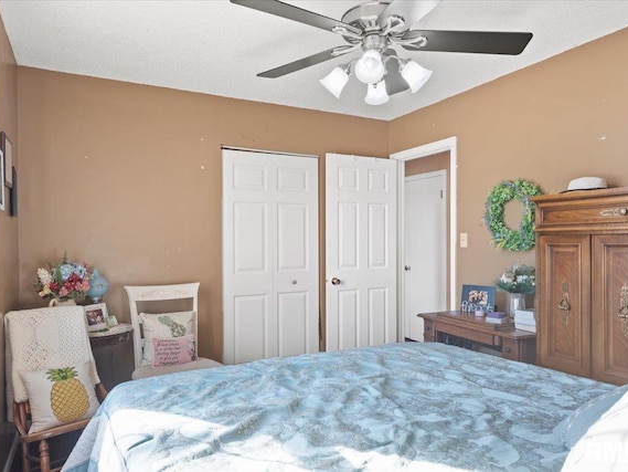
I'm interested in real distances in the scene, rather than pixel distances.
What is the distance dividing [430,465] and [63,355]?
7.58 ft

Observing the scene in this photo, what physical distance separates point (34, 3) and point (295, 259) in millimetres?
2508

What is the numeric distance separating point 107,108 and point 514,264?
3.15 m

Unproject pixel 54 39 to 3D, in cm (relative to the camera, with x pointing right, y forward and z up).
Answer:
(-155, 272, 117)

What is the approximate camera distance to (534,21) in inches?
95.8

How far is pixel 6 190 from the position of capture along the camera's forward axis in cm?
270

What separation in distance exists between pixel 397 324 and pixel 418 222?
1.37 metres

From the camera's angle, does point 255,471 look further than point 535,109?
No

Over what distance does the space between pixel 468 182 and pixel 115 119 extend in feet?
9.07

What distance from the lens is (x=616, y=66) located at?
8.31ft

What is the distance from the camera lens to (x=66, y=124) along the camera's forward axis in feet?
10.7

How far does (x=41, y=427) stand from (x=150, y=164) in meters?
1.94

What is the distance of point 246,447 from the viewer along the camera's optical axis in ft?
3.92

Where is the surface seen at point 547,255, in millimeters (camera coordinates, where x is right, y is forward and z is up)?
(1299, 2465, -110)

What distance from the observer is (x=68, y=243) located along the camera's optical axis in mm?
3257

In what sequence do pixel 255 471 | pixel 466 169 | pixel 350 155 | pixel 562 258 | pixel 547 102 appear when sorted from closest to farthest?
pixel 255 471
pixel 562 258
pixel 547 102
pixel 466 169
pixel 350 155

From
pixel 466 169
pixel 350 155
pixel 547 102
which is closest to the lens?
pixel 547 102

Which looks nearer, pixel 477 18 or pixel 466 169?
pixel 477 18

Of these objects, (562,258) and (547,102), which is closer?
(562,258)

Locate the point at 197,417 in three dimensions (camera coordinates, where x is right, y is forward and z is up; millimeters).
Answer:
(-362, 1401, -561)

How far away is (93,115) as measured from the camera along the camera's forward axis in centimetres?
335

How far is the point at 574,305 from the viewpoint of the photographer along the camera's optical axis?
2321 mm

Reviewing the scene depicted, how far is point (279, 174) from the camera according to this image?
3935mm
